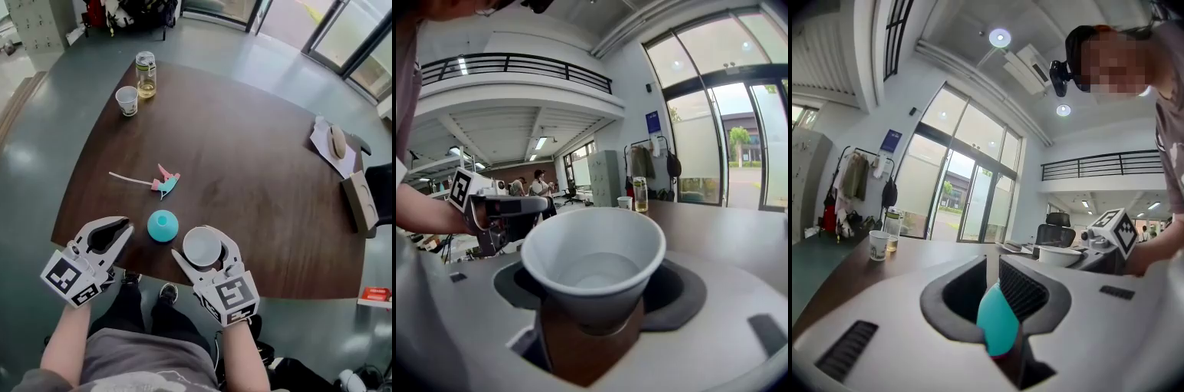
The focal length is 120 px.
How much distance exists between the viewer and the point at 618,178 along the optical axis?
10.537 feet

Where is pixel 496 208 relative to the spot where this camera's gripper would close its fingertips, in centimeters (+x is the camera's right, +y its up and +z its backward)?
(-14.9, 2.8, -4.6)

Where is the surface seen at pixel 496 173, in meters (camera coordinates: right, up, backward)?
(-5.120, 1.160, -5.113)

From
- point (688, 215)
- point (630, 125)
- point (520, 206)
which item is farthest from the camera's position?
point (630, 125)

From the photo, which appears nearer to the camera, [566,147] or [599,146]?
[599,146]

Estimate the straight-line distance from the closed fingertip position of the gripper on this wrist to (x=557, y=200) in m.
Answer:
5.75

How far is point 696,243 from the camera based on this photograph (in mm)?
248

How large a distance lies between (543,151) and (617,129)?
13.651 ft

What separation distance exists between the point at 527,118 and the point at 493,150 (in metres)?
2.72

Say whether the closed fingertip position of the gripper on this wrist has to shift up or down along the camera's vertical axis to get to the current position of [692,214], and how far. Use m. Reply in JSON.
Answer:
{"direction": "down", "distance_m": 0.040}

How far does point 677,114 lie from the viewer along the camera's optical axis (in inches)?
69.06

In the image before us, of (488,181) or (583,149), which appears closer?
(488,181)

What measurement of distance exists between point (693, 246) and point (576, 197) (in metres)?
5.30

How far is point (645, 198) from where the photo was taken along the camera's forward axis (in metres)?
0.56

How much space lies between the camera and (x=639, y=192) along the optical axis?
0.55 m

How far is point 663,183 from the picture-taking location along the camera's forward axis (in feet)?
7.08

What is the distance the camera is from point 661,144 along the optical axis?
1942mm

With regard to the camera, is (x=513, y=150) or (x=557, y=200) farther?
(x=557, y=200)

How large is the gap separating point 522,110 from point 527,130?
1111 mm

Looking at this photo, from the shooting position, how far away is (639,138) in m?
2.38

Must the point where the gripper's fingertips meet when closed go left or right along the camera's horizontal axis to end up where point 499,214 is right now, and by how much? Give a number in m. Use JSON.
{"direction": "left", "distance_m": 0.142}

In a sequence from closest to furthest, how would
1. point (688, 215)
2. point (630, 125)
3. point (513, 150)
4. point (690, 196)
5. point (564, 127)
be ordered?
point (688, 215) → point (690, 196) → point (630, 125) → point (564, 127) → point (513, 150)

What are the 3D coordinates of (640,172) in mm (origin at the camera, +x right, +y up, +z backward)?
(985, 486, -2188)

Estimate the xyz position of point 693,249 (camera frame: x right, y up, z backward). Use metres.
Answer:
(0.267, -0.147, -0.229)

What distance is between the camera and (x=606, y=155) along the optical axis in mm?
2926

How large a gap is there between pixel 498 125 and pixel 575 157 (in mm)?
3617

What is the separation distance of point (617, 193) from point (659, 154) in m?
1.60
